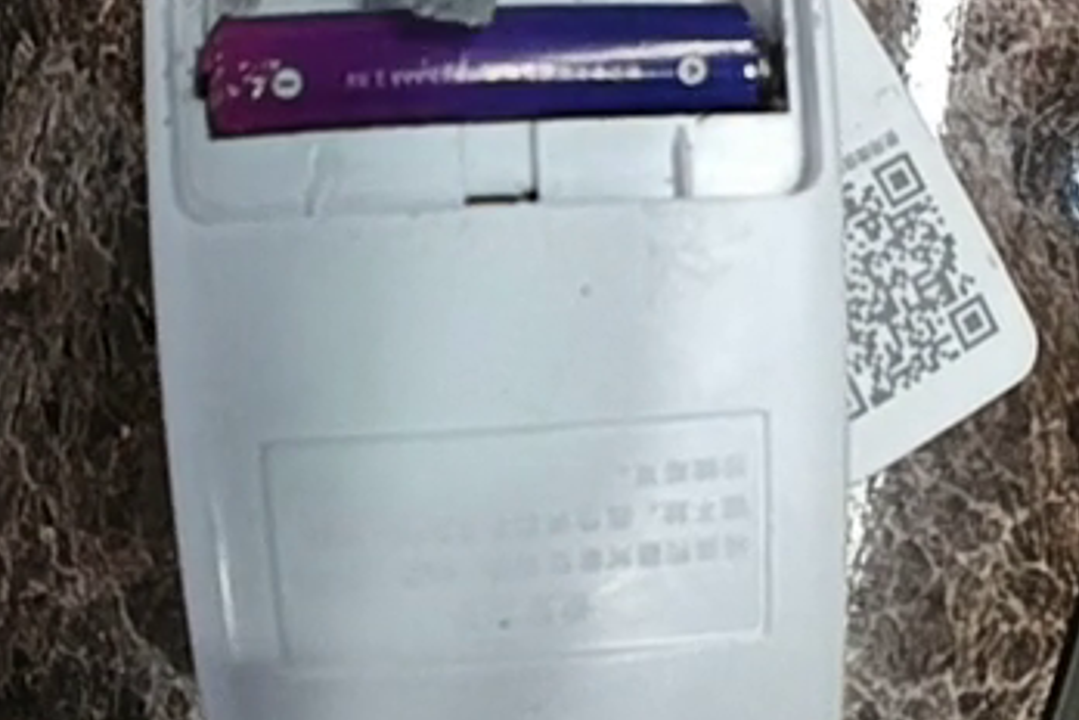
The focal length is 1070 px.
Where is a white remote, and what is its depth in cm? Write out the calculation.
Position in the image: (500, 588)
Endpoints: (168, 432), (841, 420)
Apparent size = sqrt((841 - 168)^2 + (432 - 420)^2) = 673 px
True size ≈ 5.2 cm
Depth = focal length * true size / apparent size = 1070 * 5.2 / 673 = 8.3 cm
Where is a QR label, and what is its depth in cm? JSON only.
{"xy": [919, 262], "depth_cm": 12.2}
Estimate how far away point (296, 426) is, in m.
0.078
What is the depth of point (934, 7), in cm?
14.4
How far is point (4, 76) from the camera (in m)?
0.148
